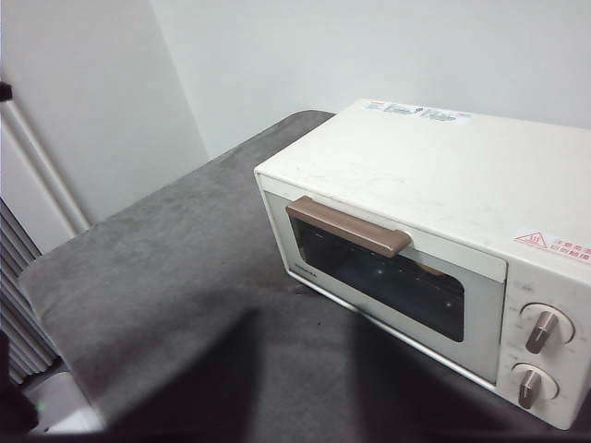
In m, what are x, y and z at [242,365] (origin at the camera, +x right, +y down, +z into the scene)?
(-0.013, 0.032, 0.093)

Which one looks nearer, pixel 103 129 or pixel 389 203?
pixel 389 203

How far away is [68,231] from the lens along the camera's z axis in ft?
5.04

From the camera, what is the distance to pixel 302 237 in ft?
1.73

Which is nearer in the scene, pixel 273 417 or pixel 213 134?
pixel 273 417

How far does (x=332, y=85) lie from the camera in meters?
1.01

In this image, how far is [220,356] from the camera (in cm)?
9.1

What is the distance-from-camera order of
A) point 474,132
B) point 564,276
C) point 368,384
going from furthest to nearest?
point 474,132, point 564,276, point 368,384

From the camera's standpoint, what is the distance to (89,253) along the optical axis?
2.598 feet

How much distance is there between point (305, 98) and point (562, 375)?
0.92 metres

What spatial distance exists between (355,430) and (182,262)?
1.346 ft

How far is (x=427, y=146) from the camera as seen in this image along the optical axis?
44.7cm

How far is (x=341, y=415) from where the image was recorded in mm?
441

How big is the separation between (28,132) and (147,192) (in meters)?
0.45

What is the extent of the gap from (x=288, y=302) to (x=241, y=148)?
556mm

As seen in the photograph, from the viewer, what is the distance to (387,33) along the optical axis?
828 millimetres

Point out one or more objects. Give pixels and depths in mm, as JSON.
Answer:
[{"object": "oven", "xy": [443, 184], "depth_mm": 387}]

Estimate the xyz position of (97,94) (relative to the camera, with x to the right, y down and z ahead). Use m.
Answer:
(-0.698, -0.428, 1.423)
